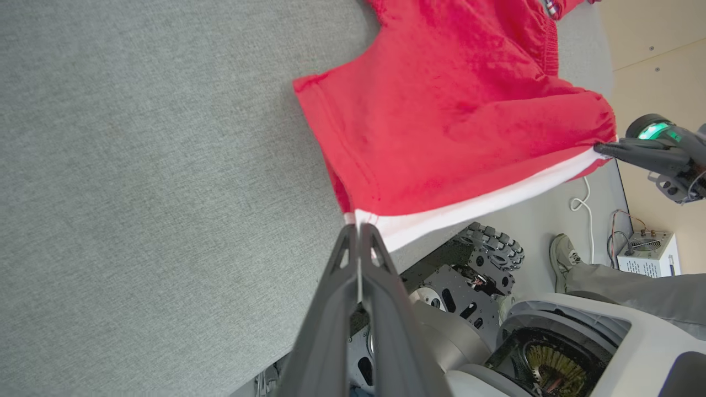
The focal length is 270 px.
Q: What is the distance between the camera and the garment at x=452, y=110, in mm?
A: From the viewpoint of this photo, the garment at x=452, y=110 is 241 millimetres away.
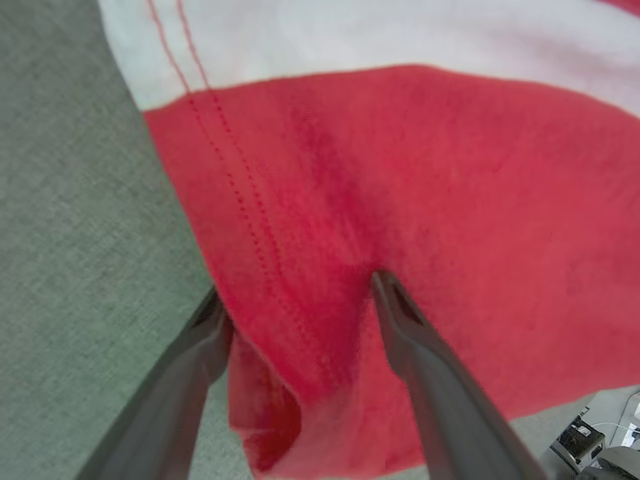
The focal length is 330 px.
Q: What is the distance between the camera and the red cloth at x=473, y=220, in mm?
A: From the viewpoint of this photo, the red cloth at x=473, y=220 is 114 millimetres away.
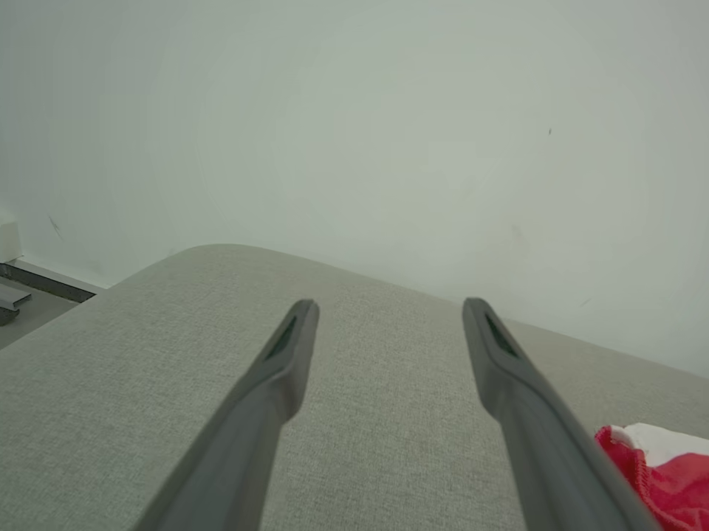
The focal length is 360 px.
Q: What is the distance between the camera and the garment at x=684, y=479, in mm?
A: From the viewpoint of this photo, the garment at x=684, y=479 is 203 millimetres away.
